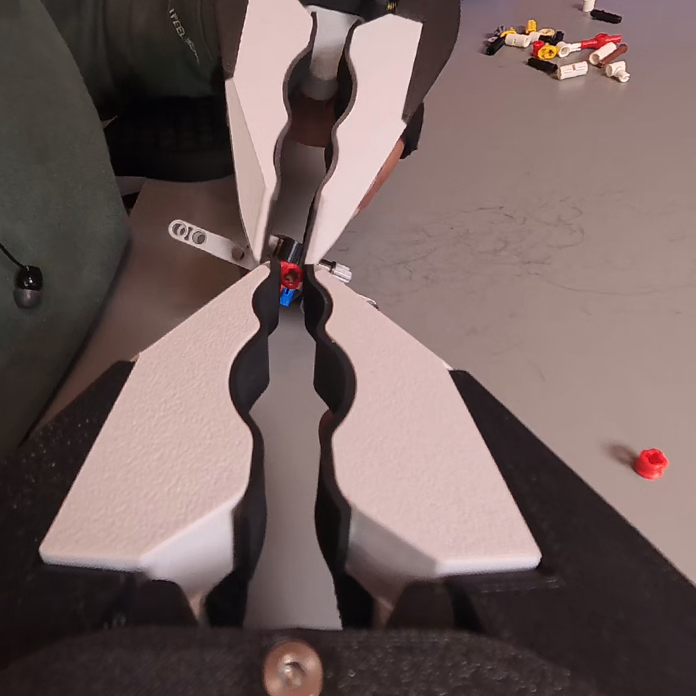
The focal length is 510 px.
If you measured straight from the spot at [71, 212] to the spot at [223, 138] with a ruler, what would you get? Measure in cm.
12.6
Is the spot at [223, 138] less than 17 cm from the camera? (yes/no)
no
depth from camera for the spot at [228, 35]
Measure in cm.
17.2
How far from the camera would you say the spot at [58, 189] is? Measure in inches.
10.0
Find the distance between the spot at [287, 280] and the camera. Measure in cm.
14.7
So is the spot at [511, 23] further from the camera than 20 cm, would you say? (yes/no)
yes
